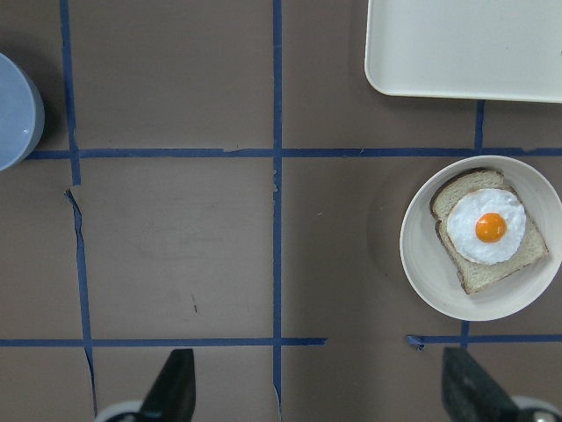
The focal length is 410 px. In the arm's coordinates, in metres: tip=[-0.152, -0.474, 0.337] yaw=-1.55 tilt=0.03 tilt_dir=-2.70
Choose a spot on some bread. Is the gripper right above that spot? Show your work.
Bread: at (475, 276)
Going straight down, the gripper lands at: (290, 221)
Gap right in the picture ≈ 0.225 m
Gap up in the picture ≈ -0.066 m
Picture right, in the arm's axes = (cos(yaw), sin(yaw)) = (cos(-1.55), sin(-1.55)) = (0.021, -1.000)
Picture up, in the arm's axes = (-sin(yaw), cos(yaw)) = (1.000, 0.021)
Move = gap right · picture right + gap up · picture up = 0.225 · (0.021, -1.000) + (-0.066) · (1.000, 0.021) = (-0.061, -0.226) m
Target = tip + move = (-0.152, -0.474) + (-0.061, -0.226) = (-0.213, -0.700) m
Distance to move = √((-0.061)² + (-0.226)²) = 0.234 m
Lined up (within 0.02 m)? 0.234 ≥ 0.02, so no
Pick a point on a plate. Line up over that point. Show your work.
Plate: at (430, 270)
Going straight down, the gripper lands at: (290, 221)
Gap right in the picture ≈ 0.174 m
Gap up in the picture ≈ -0.061 m
Picture right, in the arm's axes = (cos(yaw), sin(yaw)) = (cos(-1.55), sin(-1.55)) = (0.021, -1.000)
Picture up, in the arm's axes = (-sin(yaw), cos(yaw)) = (1.000, 0.021)
Move = gap right · picture right + gap up · picture up = 0.174 · (0.021, -1.000) + (-0.061) · (1.000, 0.021) = (-0.057, -0.175) m
Target = tip + move = (-0.152, -0.474) + (-0.057, -0.175) = (-0.209, -0.649) m
Distance to move = √((-0.057)² + (-0.175)²) = 0.184 m
Already lined up (within 0.02 m)? 0.184 ≥ 0.02, so no
